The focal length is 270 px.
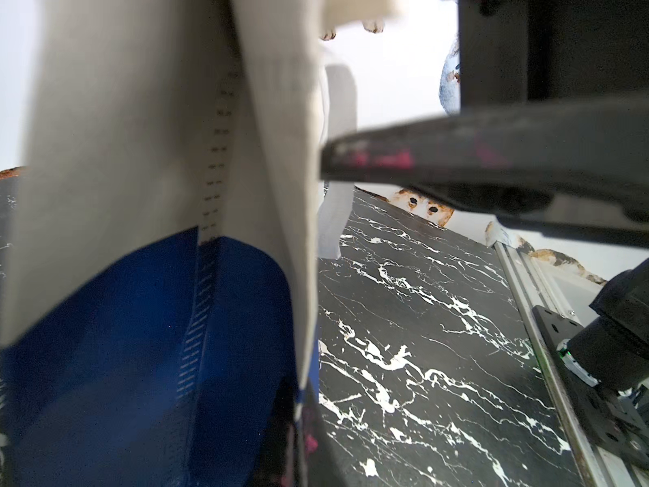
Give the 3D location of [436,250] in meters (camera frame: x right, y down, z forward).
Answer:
(0.203, 0.012, 0.528)

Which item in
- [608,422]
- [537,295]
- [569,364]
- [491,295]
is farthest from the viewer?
[537,295]

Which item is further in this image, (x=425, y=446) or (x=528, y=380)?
(x=528, y=380)

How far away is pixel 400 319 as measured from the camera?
352mm

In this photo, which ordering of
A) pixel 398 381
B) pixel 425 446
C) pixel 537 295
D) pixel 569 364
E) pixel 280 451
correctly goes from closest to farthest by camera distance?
pixel 280 451 < pixel 425 446 < pixel 398 381 < pixel 569 364 < pixel 537 295

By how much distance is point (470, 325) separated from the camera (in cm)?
39.3

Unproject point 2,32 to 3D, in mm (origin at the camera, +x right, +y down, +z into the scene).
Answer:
(-375, -231, 273)

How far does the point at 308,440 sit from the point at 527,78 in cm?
10.5

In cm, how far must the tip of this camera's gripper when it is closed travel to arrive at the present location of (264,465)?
3.6

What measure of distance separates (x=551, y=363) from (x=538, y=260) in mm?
315

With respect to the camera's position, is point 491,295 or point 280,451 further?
point 491,295

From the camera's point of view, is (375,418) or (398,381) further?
(398,381)

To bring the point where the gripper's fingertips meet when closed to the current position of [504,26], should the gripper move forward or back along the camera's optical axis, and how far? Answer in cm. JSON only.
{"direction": "back", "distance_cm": 1.8}

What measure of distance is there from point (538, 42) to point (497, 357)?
37.2 centimetres

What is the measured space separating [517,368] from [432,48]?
20.53 inches

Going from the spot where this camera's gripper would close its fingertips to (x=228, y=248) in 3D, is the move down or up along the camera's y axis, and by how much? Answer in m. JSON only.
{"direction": "up", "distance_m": 0.047}

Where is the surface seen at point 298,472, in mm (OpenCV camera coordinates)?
(-6, 48, 61)

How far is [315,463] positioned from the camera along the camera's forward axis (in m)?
0.06

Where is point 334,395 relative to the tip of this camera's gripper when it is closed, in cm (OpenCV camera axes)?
(1.8, 7.7, 15.0)

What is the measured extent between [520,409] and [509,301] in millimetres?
201

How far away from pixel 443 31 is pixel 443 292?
0.45m

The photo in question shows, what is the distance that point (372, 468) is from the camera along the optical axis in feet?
0.70

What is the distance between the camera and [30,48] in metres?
0.30

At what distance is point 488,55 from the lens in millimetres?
83

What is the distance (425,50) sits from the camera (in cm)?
53.9

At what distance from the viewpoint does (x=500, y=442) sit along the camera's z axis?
0.897 ft

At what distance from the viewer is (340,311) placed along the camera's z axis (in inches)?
12.80
